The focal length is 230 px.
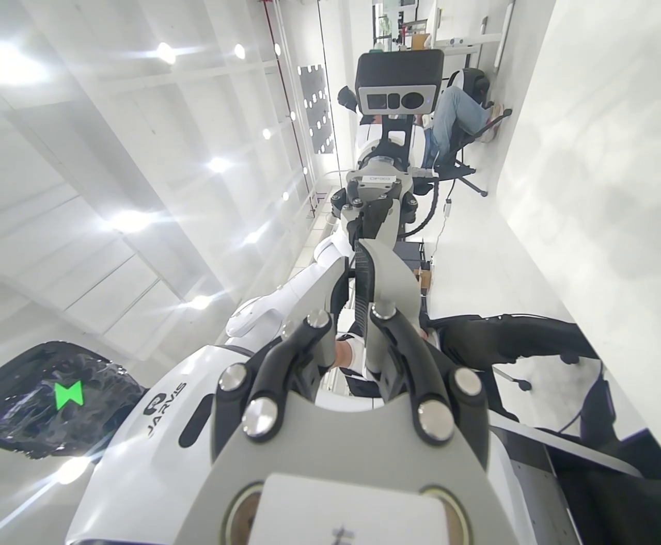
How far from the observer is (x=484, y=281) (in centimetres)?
221.1

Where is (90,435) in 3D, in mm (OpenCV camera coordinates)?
(-457, 317, 401)

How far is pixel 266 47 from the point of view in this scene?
5007 millimetres

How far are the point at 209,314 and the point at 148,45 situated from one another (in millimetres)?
3912

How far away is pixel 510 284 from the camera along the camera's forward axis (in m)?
1.705

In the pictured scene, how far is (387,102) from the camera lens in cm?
19.2

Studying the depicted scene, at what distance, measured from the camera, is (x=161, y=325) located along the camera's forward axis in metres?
3.481

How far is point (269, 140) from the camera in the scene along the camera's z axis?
5130mm

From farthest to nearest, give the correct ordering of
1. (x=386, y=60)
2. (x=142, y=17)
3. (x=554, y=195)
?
(x=142, y=17), (x=554, y=195), (x=386, y=60)

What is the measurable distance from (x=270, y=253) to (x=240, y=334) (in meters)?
4.930

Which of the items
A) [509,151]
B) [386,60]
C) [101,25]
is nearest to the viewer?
[386,60]

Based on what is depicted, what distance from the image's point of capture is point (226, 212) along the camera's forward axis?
419.4 cm

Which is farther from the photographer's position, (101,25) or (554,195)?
(101,25)

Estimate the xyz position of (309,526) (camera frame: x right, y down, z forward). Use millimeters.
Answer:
(-8, 52, 44)

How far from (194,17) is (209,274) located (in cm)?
406.1

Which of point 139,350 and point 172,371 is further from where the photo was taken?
point 139,350

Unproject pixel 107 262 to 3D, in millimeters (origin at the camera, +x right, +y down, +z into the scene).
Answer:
(-3120, 102, 2961)

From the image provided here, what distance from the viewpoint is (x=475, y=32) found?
2492mm

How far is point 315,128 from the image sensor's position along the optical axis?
608.5cm

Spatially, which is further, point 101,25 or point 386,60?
point 101,25

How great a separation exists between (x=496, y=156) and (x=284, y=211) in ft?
15.154

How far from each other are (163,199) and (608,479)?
4.389m

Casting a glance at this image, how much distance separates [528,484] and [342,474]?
26.22 inches
